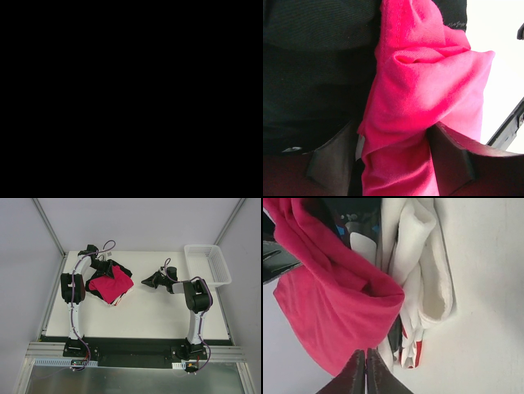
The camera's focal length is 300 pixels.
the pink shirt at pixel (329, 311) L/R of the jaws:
left
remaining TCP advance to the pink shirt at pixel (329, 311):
83 millimeters
